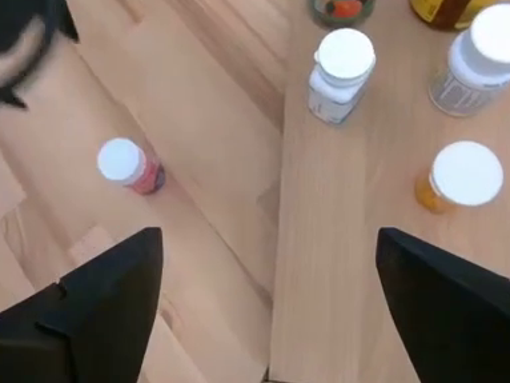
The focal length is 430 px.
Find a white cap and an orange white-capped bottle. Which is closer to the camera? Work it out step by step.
White cap: pixel (466, 167), depth ≈ 29.1 cm
Orange white-capped bottle: pixel (128, 167), depth ≈ 37.0 cm
Comparison: 29.1 < 37.0
Closer to the camera: white cap
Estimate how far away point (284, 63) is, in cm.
45.1
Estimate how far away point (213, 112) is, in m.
0.452
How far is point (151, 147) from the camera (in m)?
0.455
